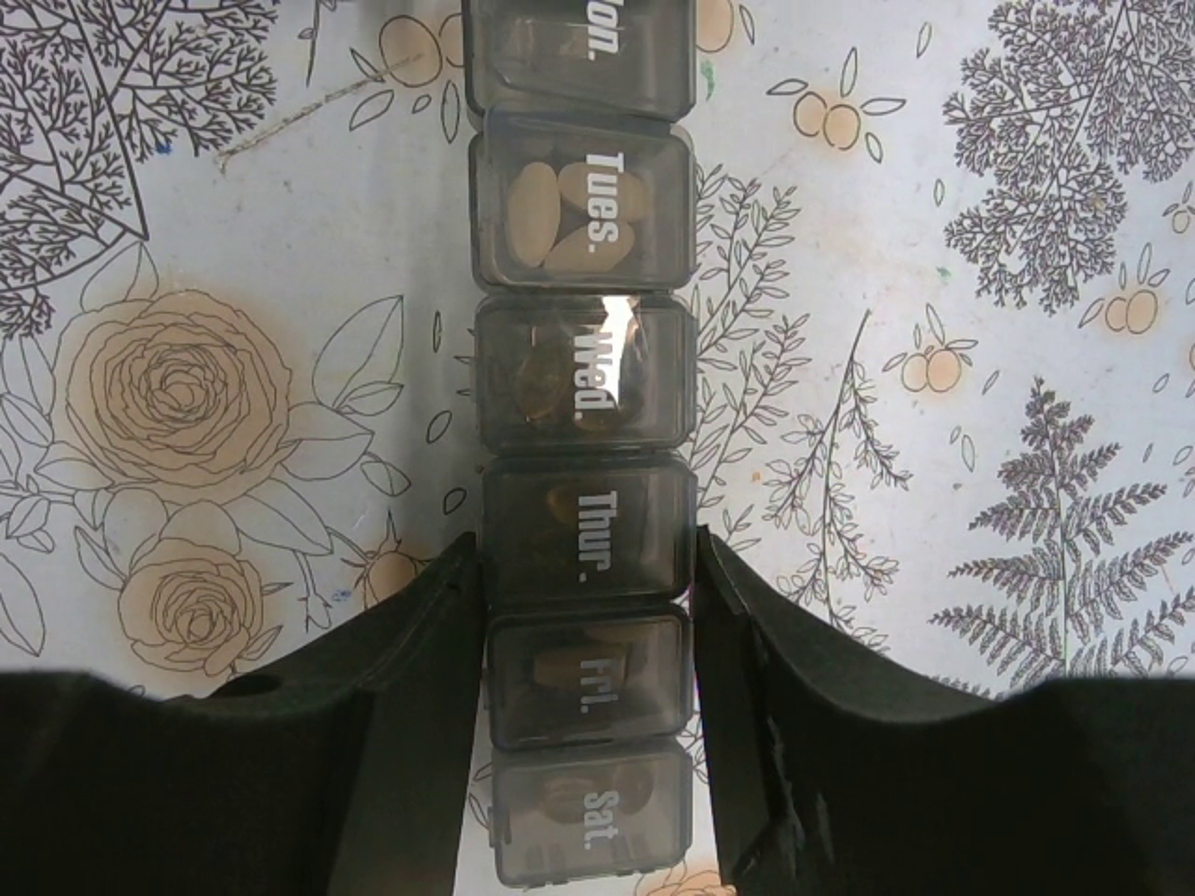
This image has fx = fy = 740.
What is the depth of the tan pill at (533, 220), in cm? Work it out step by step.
Physical size ≈ 1.7 cm
Edges: (533, 163), (533, 266)
Size in the image = 266 - 163 = 103 px
Depth = focal length * physical size / size in the image = 740 * 1.7 / 103 = 12.2 cm
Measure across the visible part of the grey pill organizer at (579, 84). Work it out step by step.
Physical size ≈ 3.6 cm
Edges: (483, 443), (683, 441)
Size in the image = sqrt((683 - 483)^2 + (443 - 441)^2) = 200 px
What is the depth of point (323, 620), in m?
0.148
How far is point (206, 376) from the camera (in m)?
0.136
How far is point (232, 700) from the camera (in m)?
0.065
